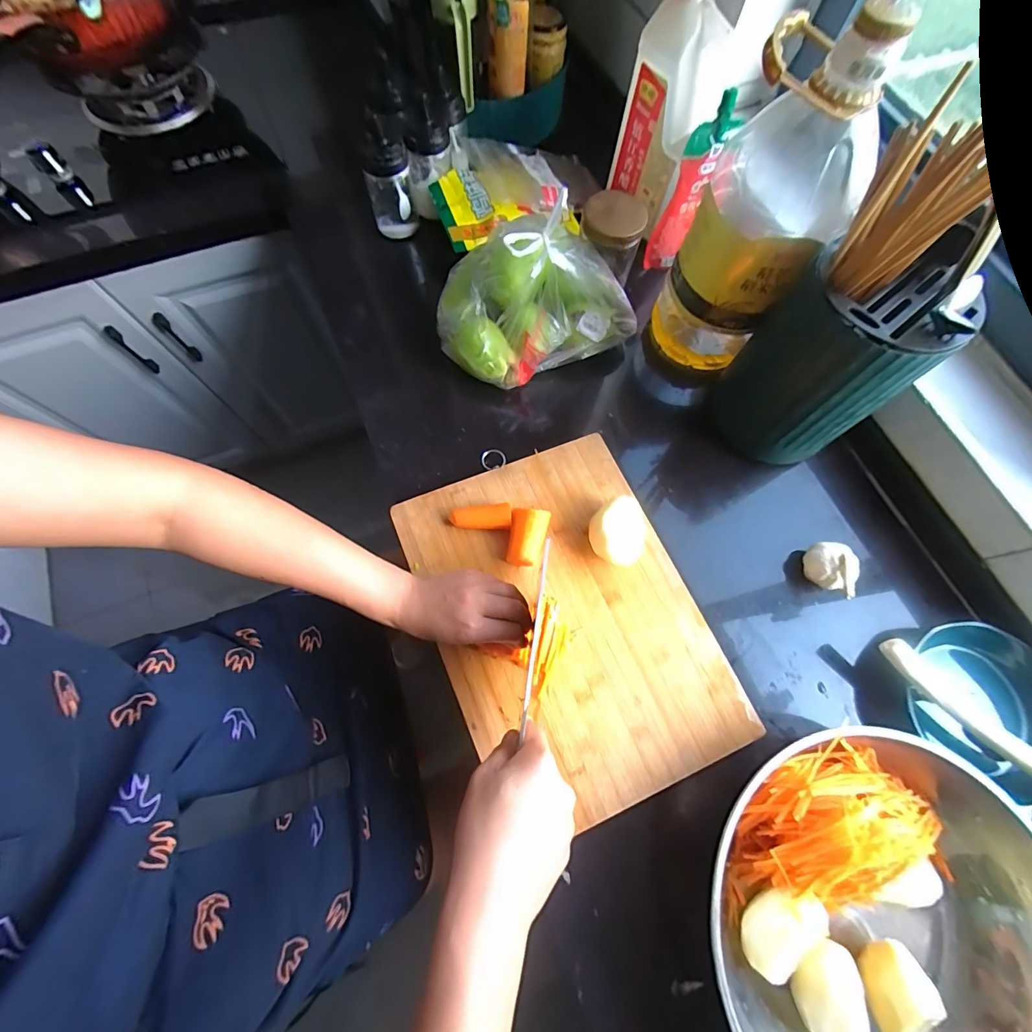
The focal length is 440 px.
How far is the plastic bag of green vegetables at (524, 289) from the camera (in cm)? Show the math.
Opposite edges: (441, 348), (603, 261)
Physical size ~ 21.8 cm
Apparent size = sqrt((603 - 441)**2 + (348 - 261)**2) = 184 px
Distance = focal length * physical size / apparent size = 440 * 21.8 / 184 = 52.1 cm
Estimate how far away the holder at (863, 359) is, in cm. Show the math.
Opposite edges: (712, 424), (973, 233)
Physical size ~ 35.1 cm
Apparent size = sqrt((973 - 712)**2 + (424 - 233)**2) = 323 px
Distance = focal length * physical size / apparent size = 440 * 35.1 / 323 = 47.8 cm
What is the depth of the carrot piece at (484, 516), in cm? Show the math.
Opposite edges: (448, 519), (512, 516)
Physical size ~ 7.2 cm
Apparent size = sqrt((512 - 448)**2 + (519 - 516)**2) = 64 px
Distance = focal length * physical size / apparent size = 440 * 7.2 / 64 = 49.5 cm
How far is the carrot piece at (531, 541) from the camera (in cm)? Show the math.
Opposite edges: (532, 508), (524, 566)
Physical size ~ 6.4 cm
Apparent size = sqrt((532 - 524)**2 + (566 - 508)**2) = 59 px
Distance = focal length * physical size / apparent size = 440 * 6.4 / 59 = 47.7 cm
